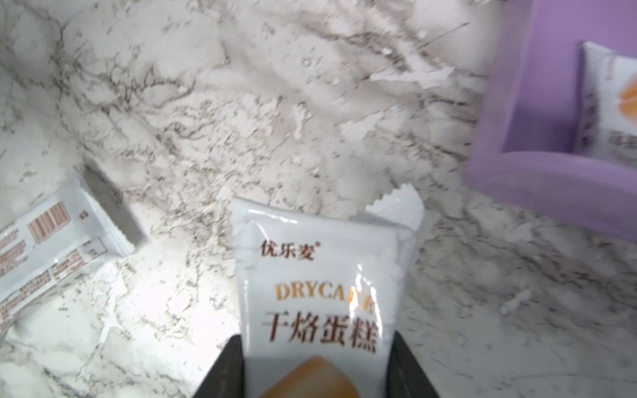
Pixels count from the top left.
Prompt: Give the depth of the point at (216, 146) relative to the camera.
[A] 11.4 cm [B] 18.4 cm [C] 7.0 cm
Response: [B]

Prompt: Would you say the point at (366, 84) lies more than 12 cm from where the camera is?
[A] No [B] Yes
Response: [B]

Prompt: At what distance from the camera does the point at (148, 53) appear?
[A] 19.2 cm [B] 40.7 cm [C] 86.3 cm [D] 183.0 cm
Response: [A]

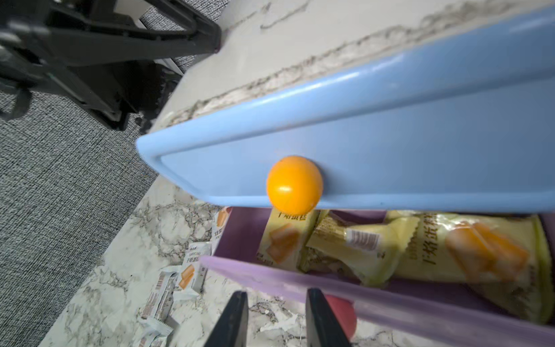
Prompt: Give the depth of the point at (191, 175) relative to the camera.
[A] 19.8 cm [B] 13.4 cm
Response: [B]

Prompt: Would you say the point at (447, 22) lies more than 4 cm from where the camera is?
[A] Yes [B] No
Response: [A]

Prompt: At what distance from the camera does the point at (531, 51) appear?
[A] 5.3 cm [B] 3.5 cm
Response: [A]

